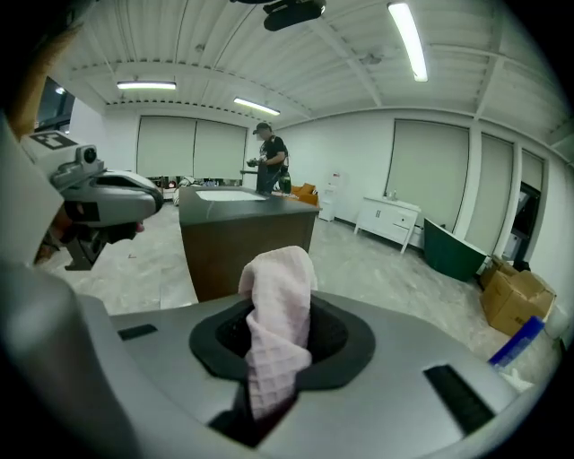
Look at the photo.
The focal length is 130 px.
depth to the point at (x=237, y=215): 0.32 metres
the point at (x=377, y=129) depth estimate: 2.25 metres
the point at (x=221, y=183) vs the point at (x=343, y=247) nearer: The point at (x=343, y=247)
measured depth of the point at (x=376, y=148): 2.38 metres
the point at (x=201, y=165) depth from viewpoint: 3.76 metres
